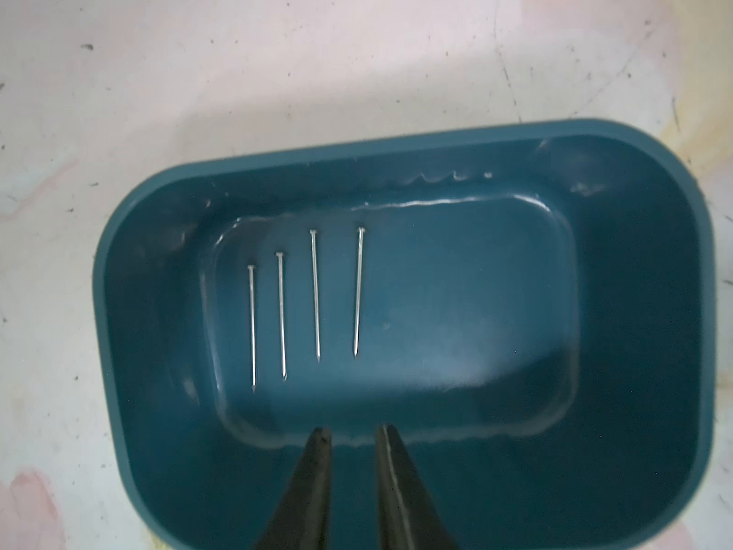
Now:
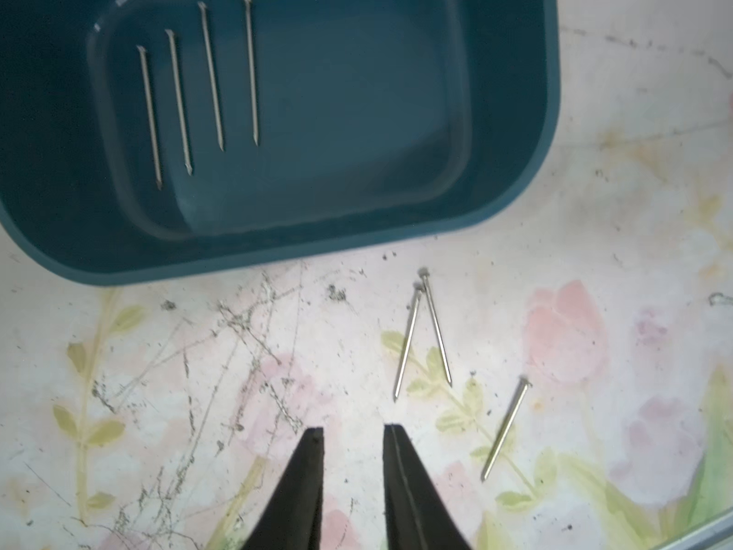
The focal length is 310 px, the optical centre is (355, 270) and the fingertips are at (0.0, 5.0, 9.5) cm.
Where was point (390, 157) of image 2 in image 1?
[489, 382]
